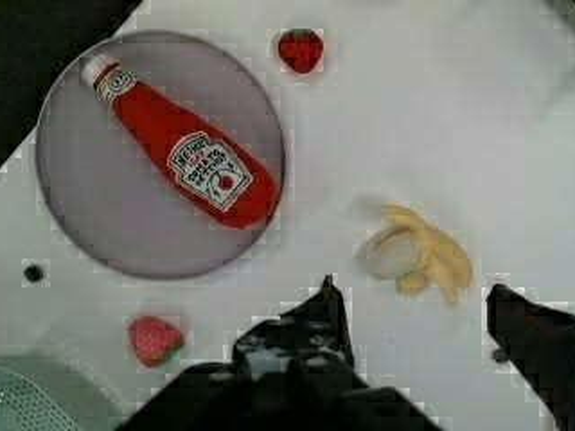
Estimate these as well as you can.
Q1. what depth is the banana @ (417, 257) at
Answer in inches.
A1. 21.8

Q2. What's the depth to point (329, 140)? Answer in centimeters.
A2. 57.3

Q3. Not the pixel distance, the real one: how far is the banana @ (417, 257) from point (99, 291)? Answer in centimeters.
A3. 32.2

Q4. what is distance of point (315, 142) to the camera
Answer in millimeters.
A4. 573

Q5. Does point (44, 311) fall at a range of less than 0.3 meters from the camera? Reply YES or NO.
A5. NO

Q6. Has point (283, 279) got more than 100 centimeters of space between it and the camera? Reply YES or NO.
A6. NO

